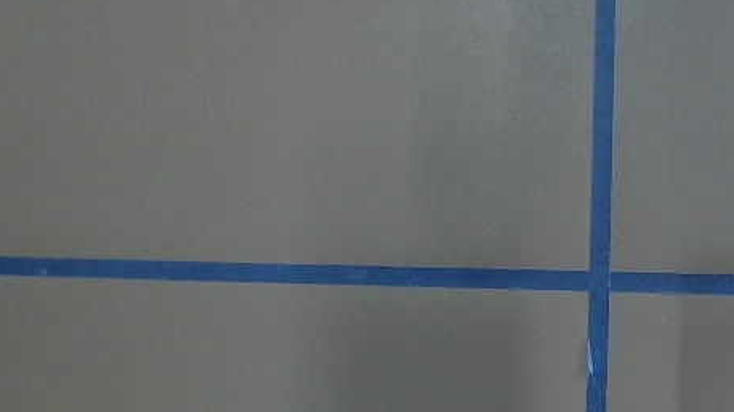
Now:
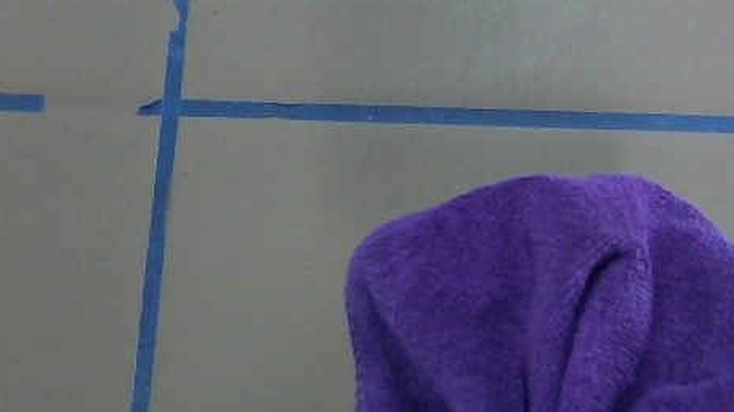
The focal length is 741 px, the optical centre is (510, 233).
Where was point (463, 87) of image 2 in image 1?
[141, 238]
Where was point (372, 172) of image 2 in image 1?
[41, 334]
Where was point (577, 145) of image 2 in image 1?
[261, 302]
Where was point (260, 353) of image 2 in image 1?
out of view
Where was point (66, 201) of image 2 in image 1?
out of view
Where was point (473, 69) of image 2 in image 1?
[152, 217]
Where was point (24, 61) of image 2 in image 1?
out of view
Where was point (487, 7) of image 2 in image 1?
[171, 146]
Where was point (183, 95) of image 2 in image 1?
out of view
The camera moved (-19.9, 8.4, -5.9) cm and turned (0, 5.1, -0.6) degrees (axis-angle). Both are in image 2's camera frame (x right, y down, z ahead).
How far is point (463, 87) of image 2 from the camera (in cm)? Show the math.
Same point in image 1: (141, 238)
Lens distortion: small
With the camera's turn undone = (141, 238) rotated by (0, -5.1, 0.6) degrees = (55, 234)
Parallax in x = 55 − 463 = -408 px
Pixels from centre = 55 − 510 = -455 px
Depth = (focal length × move right − pixels from centre × move ahead) / parallax = (741 × (-19.9) − (-455) × (-5.9)) / (-408) = (-14745.9 − 2684.5) / (-408) = -17430.4 / (-408) = 42.7 cm
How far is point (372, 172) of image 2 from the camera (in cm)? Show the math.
Same point in image 1: (41, 334)
Lens distortion: small
With the camera's turn undone = (41, 334) rotated by (0, -5.1, 0.6) degrees = (-58, 335)
Parallax in x = -58 − 372 = -430 px
Pixels from centre = -58 − 510 = -568 px
Depth = (focal length × move right − pixels from centre × move ahead) / parallax = (741 × (-19.9) − (-568) × (-5.9)) / (-430) = (-14745.9 − 3351.2) / (-430) = -18097.1 / (-430) = 42.1 cm
